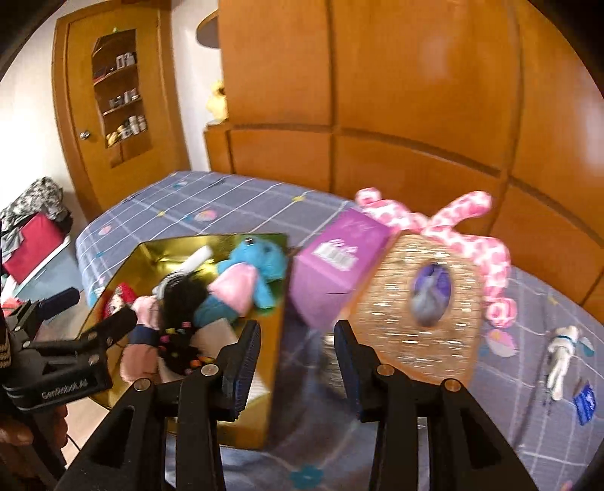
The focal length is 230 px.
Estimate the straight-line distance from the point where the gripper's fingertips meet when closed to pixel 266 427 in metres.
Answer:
0.087

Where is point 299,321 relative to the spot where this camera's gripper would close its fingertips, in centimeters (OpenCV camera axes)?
(0.2, 3.2, 14.1)

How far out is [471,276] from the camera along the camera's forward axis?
17.5cm

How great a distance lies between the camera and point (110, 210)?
622mm

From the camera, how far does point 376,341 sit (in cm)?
13.8

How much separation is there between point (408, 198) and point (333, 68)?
32.3cm

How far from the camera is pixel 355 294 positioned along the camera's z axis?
0.175m

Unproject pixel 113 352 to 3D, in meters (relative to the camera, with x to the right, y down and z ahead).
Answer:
(-0.237, 0.115, 0.215)

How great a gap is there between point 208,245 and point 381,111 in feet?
1.327

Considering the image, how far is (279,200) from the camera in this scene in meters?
0.511

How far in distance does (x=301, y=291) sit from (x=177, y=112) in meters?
1.978

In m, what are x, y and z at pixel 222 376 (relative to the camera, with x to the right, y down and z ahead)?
(-0.027, 0.041, 0.075)

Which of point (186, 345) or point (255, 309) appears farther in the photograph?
point (255, 309)

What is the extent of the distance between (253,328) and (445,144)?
444 millimetres

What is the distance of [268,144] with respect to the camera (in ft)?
1.904

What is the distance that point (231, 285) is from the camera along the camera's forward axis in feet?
0.873

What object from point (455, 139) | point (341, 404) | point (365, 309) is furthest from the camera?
point (455, 139)

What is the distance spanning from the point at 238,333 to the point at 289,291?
7.8 cm

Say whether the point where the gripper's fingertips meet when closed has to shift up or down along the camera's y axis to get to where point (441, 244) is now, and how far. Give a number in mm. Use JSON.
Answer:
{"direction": "up", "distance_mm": 57}

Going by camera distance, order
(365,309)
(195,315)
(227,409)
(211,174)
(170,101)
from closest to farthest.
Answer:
1. (227,409)
2. (365,309)
3. (195,315)
4. (211,174)
5. (170,101)

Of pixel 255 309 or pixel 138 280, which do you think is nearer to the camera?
pixel 255 309

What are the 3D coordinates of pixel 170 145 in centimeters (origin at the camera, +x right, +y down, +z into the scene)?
(-103.7, -96.9, 152.7)

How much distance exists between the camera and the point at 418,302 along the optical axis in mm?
156

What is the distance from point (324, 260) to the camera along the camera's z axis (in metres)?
0.205

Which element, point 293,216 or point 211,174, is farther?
point 211,174

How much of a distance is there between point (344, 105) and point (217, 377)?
510 mm

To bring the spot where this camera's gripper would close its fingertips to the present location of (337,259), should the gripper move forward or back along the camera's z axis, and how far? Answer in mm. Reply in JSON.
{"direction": "forward", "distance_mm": 77}
